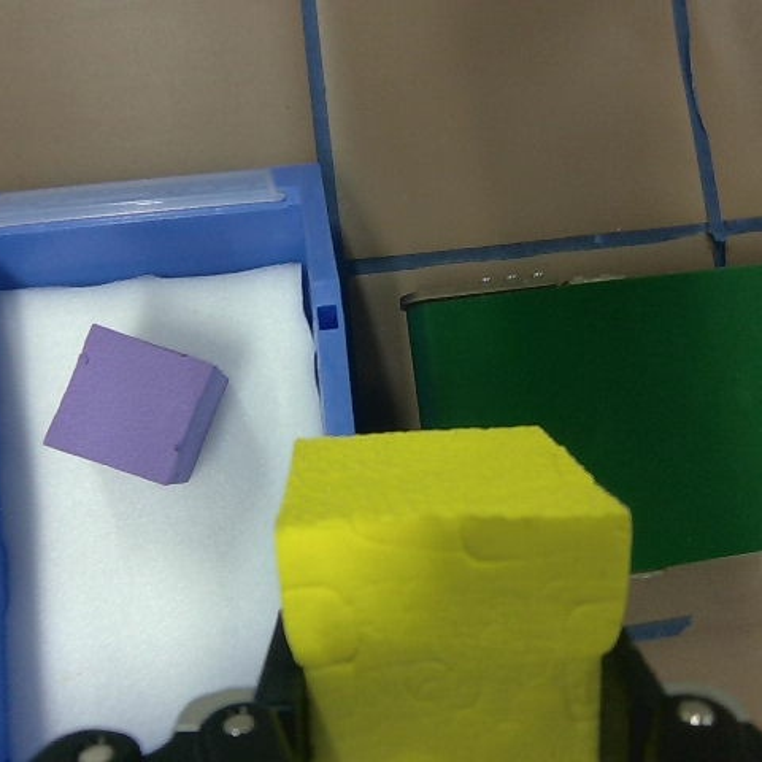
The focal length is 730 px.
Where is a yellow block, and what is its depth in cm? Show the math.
Pixel: (453, 562)
Endpoints: (283, 594), (626, 594)
Span in the image = 626 - 283 = 343 px
Actual span: about 5.7 cm
Depth = focal length * actual span / span in the image = 730 * 5.7 / 343 = 12.1 cm
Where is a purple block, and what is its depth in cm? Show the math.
Pixel: (138, 404)
Endpoints: (69, 384), (206, 430)
Span in the image = sqrt((206 - 69)^2 + (430 - 384)^2) = 145 px
Actual span: about 6.5 cm
Depth = focal length * actual span / span in the image = 730 * 6.5 / 145 = 32.7 cm
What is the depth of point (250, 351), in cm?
38.6
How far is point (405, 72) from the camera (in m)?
0.452
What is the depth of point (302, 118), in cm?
44.2
